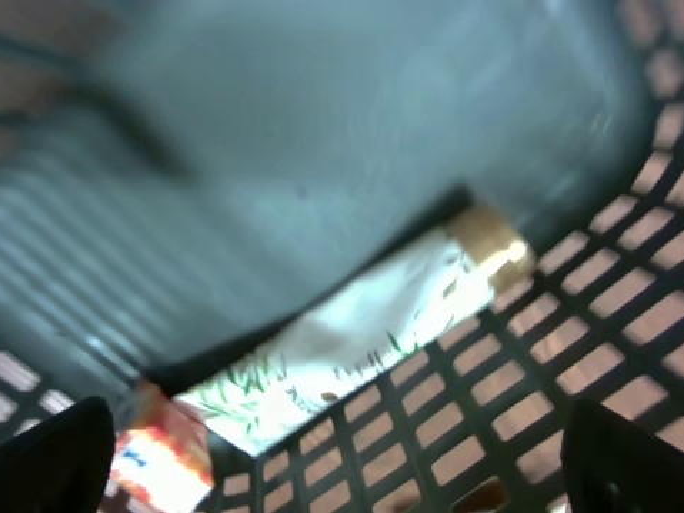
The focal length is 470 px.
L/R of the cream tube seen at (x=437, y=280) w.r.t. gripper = right
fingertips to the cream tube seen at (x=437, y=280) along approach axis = 5.5 inches
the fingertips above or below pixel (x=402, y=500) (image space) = above
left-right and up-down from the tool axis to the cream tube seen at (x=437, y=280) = right by 2.2 inches, down by 1.7 inches
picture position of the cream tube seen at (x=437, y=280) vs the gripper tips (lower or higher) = higher
